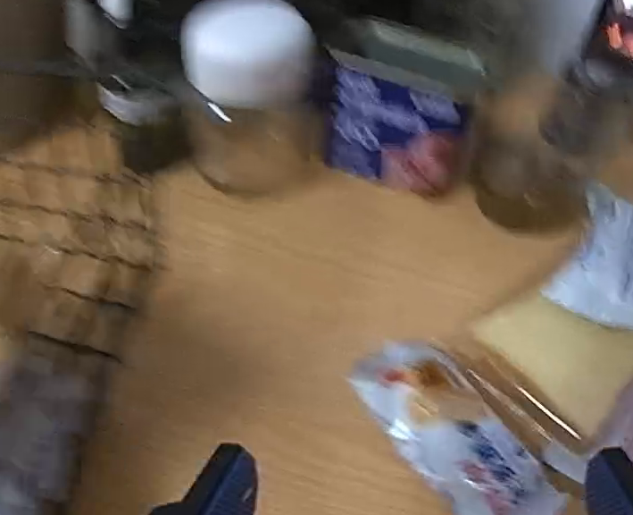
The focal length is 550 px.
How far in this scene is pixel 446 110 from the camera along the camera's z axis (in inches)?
11.61

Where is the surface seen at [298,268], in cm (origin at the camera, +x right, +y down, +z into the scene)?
(-1.0, 0.6, 31.4)

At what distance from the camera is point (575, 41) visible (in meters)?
0.441

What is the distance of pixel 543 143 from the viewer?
27.6cm

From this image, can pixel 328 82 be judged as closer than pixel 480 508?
No

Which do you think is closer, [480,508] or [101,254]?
[480,508]

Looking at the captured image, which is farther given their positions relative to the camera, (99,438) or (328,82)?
(328,82)

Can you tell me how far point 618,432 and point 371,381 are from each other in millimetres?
133

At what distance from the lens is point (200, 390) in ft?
0.869

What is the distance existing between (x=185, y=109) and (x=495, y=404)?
0.799 feet

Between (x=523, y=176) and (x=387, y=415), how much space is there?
0.160m

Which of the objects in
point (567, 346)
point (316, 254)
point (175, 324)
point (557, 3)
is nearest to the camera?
point (567, 346)

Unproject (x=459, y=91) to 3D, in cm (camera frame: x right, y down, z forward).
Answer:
(7.7, -9.3, 28.8)

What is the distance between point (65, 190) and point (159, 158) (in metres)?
0.071

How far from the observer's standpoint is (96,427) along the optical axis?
0.818ft

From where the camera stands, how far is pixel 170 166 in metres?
0.353

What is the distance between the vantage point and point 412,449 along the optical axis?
233mm

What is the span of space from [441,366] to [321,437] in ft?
0.220

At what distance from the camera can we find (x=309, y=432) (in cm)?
25.4

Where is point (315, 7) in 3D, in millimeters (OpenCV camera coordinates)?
(-6, -167, 341)

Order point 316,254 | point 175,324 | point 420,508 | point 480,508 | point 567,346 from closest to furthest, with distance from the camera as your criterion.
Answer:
point 480,508 < point 420,508 < point 567,346 < point 175,324 < point 316,254

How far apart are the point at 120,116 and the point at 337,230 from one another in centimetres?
15.3

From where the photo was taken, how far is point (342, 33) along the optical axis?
1.044ft
